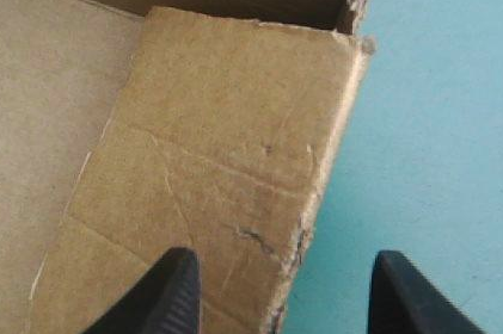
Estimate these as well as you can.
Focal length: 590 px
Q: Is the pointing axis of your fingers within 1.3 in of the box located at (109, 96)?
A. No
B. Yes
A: A
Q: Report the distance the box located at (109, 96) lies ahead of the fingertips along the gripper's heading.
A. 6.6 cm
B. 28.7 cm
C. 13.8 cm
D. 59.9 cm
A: C
